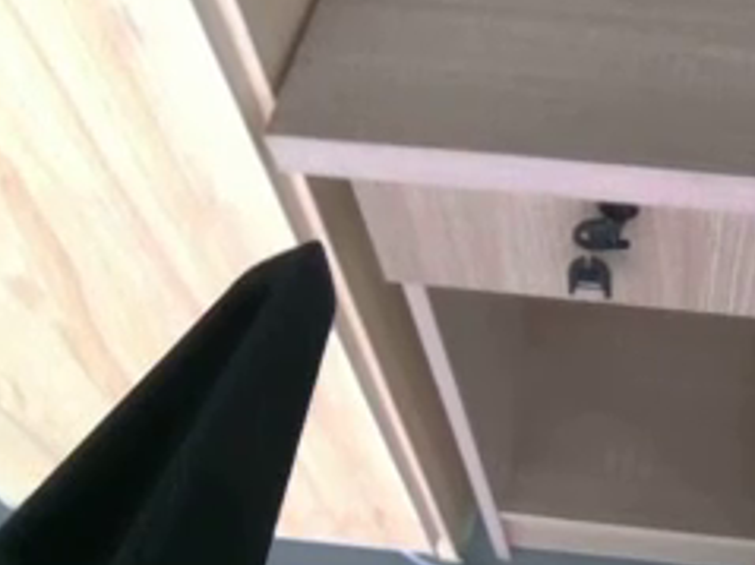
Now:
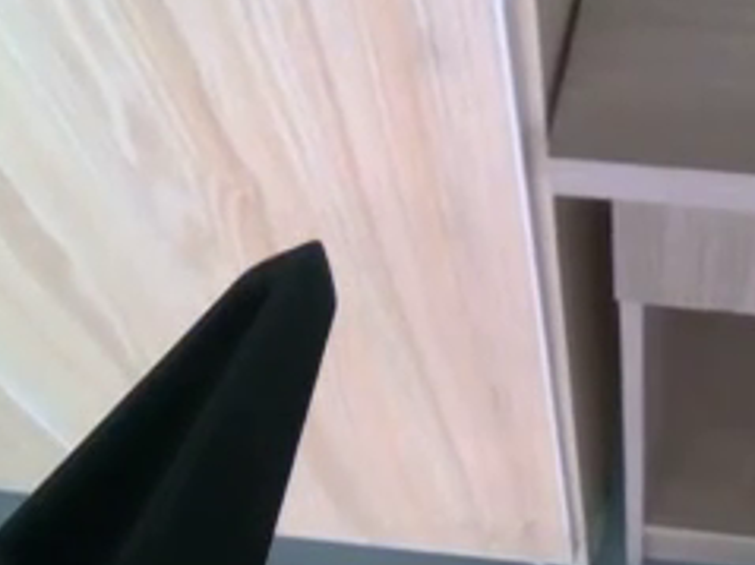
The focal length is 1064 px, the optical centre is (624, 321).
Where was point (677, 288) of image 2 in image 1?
[439, 268]
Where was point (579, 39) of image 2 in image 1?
[317, 19]
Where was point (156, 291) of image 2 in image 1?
out of view
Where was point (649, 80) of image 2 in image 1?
[380, 59]
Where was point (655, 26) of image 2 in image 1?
[397, 7]
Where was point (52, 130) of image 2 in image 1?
out of view
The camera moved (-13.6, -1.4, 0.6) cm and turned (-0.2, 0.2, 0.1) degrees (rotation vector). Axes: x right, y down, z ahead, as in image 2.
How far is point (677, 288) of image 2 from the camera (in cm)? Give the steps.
Match in image 1: (439, 268)
Lens distortion: small
Without the rotation = (439, 268) rotated by (0.2, -0.2, -0.1) degrees = (435, 265)
Parallax in x = 435 - 677 = -242 px
Pixels from centre = 435 - 624 = -189 px
Depth = (focal length * move right - pixels from centre * move ahead) / parallax = (1064 * (-13.6) - (-189) * 0.6) / (-242) = (-14470.4 - (-113.4)) / (-242) = -14357 / (-242) = 59.3 cm
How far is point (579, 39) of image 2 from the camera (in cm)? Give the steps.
Match in image 1: (317, 19)
Lens distortion: small
Without the rotation = (317, 19) rotated by (0.2, -0.2, -0.1) degrees = (312, 15)
Parallax in x = 312 - 579 = -267 px
Pixels from centre = 312 - 624 = -312 px
Depth = (focal length * move right - pixels from centre * move ahead) / parallax = (1064 * (-13.6) - (-312) * 0.6) / (-267) = (-14470.4 - (-187.2)) / (-267) = -14283.2 / (-267) = 53.5 cm
